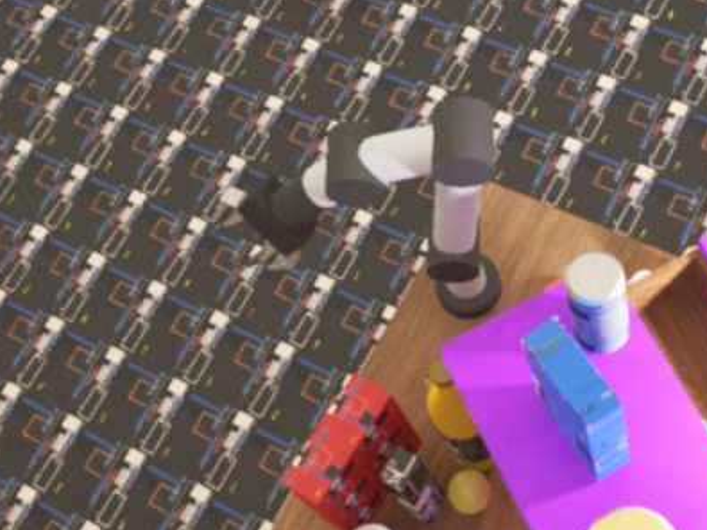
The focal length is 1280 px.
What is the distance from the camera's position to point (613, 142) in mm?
2909

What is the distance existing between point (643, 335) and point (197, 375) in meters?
1.814

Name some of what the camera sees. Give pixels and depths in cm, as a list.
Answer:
- box (351, 455): 155.6 cm
- ball (469, 491): 166.0 cm

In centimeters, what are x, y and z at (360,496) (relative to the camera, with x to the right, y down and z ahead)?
(0.9, 29.9, 165.2)

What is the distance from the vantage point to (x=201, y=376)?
2.909 meters

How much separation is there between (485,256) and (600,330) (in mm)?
660

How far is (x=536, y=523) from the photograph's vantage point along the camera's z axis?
1.173 meters

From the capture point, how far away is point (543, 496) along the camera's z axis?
1.181 m

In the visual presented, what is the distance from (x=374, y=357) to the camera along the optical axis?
182.8 centimetres

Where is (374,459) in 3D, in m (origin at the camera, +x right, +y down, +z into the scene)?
(0.027, 0.248, 1.631)

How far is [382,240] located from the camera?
2943 mm

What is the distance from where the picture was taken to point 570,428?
112.4 cm

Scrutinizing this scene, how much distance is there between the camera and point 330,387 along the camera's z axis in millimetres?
2826
